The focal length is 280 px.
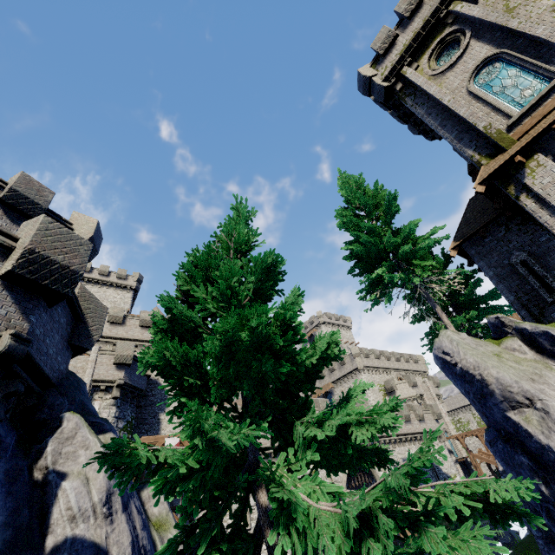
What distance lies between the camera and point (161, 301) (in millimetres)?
5359

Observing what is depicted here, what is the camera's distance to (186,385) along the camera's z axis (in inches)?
157

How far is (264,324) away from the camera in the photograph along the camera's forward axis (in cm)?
403

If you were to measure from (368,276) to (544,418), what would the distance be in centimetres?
808

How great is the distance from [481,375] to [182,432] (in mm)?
9037

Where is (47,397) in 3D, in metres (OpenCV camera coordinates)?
(-6.28, 3.28, 7.57)

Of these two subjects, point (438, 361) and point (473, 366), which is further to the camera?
point (438, 361)

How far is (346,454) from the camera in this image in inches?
179

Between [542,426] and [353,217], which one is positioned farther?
[353,217]

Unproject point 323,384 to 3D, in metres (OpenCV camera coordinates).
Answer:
(9.06, 20.91, 54.19)

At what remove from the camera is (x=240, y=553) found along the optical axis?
364 centimetres

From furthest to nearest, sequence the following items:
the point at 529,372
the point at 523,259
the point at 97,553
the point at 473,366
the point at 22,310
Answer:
the point at 523,259 → the point at 473,366 → the point at 529,372 → the point at 22,310 → the point at 97,553

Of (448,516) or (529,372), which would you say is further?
(529,372)

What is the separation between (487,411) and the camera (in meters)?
8.30

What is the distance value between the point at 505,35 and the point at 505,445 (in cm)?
1730

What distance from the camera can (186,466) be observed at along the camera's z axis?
3303 millimetres

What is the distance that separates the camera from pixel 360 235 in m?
14.4

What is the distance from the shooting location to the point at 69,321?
345 inches

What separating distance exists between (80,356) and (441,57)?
32455mm

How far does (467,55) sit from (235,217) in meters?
16.1

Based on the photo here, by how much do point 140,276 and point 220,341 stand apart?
49.5 m

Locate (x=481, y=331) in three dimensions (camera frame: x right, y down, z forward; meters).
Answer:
(10.60, 2.81, 14.41)

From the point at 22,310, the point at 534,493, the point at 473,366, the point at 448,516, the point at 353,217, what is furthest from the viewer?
the point at 353,217
